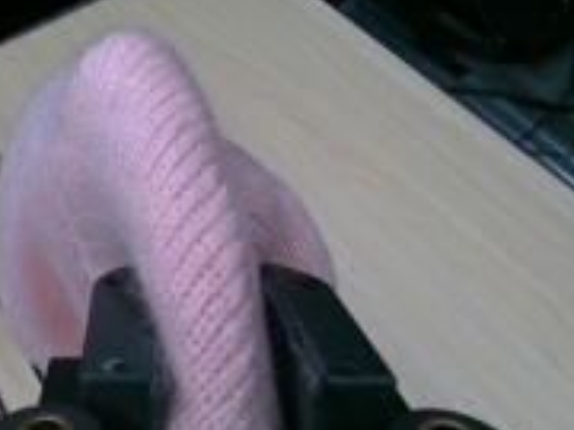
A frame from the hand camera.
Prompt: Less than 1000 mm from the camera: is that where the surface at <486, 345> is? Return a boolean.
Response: true

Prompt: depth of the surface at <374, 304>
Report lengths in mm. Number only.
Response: 488

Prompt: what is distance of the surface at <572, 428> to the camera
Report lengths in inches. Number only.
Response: 17.6

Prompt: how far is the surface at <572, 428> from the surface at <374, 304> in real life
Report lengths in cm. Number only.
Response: 13.4

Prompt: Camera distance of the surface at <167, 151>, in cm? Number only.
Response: 8.7

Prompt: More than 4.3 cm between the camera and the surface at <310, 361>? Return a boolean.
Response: true

